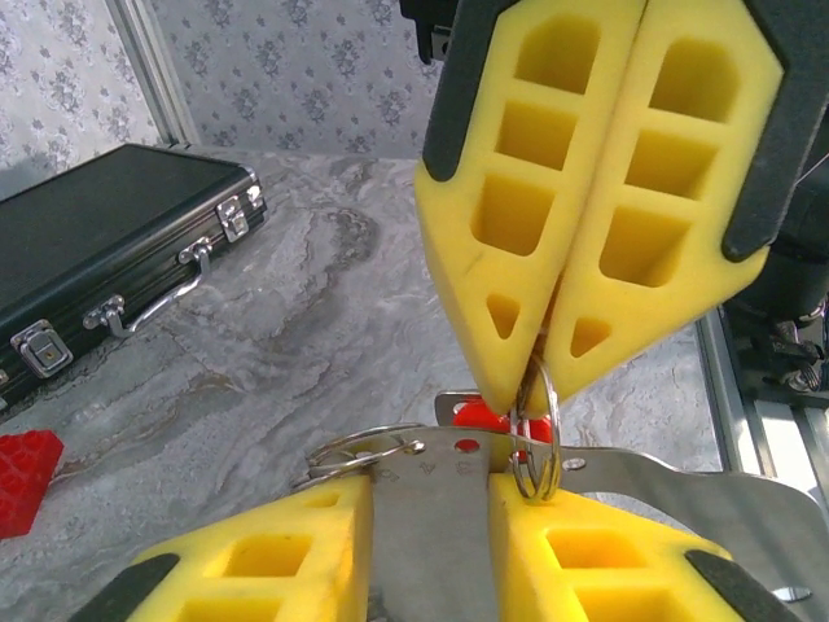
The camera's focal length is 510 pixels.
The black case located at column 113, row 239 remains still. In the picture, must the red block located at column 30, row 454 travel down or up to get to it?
up
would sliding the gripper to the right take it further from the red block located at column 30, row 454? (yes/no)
yes
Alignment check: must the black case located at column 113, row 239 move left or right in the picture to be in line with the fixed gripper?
right
